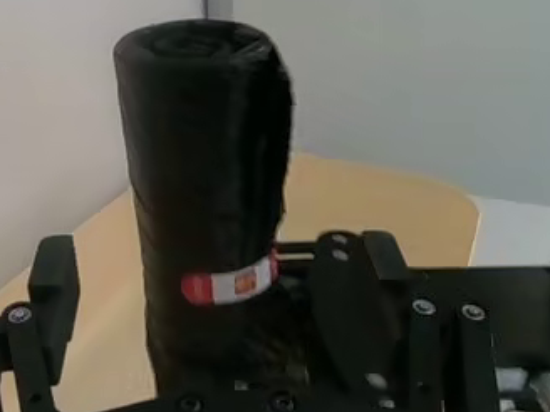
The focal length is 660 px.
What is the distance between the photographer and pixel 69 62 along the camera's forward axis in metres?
0.515

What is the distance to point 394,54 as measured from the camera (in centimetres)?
78.7

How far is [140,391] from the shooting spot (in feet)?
1.502

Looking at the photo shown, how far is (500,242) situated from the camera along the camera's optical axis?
2.259 feet

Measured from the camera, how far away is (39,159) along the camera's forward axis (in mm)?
502

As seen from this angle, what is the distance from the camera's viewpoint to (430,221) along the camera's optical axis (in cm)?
59.9

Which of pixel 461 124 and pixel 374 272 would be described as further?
pixel 461 124

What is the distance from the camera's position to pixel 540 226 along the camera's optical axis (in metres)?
0.730

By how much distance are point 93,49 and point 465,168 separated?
1.569ft

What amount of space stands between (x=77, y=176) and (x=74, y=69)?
0.304 feet

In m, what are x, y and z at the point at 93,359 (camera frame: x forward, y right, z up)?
(0.478, -0.134, -0.113)

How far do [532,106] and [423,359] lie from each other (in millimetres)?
704

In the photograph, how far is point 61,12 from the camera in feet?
1.612

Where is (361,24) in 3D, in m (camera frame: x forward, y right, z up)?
(0.781, 0.100, 0.213)

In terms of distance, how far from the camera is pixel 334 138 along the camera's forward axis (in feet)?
2.721

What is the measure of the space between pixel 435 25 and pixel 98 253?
1.578 ft

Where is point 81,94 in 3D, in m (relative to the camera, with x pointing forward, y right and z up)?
(0.541, -0.163, 0.094)

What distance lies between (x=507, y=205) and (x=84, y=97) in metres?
0.488

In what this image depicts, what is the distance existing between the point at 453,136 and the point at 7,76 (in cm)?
53.9
